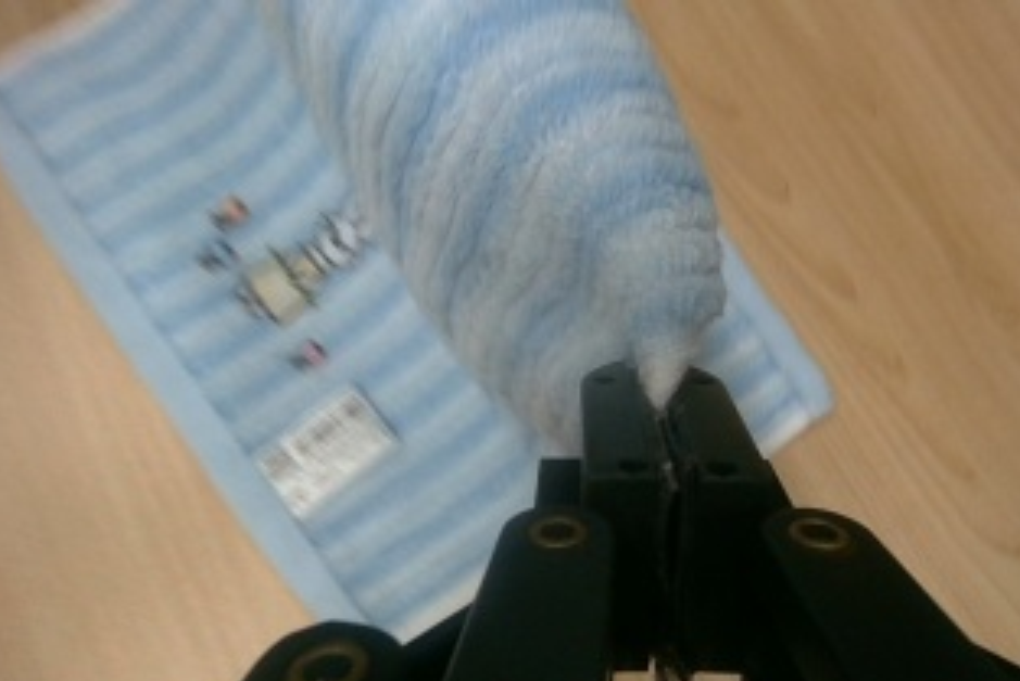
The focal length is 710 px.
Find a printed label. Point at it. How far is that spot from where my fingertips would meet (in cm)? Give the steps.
Where the fingertips would meet: at (631, 445), depth ≈ 11.2 cm
Printed label: at (327, 441), depth ≈ 24.4 cm
Ahead = object depth − fingertip depth = 24.4 − 11.2 = 13.2 cm
Right of the fingertips ≈ -9.4 cm
Down from the fingertips ≈ 0.9 cm
Straight-line distance = √(ahead² + right² + down²) = √(13.2² + (-9.4)² + 0.9²) = 16.2 cm
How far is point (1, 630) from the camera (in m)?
0.214
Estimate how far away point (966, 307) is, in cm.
30.0
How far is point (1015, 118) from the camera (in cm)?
33.2
